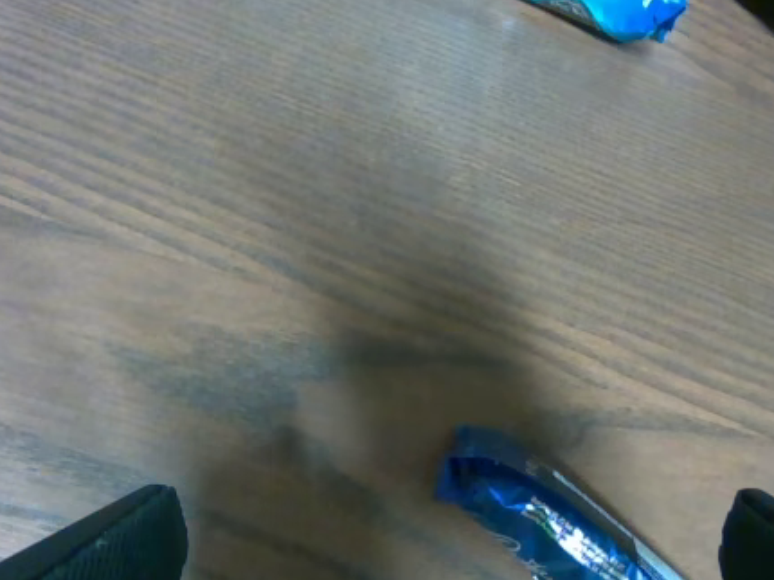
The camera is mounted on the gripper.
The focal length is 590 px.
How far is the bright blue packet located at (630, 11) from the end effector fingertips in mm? 263 mm
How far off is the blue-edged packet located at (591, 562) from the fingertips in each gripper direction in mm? 43 mm to the right, then 71 mm down, then 51 mm forward
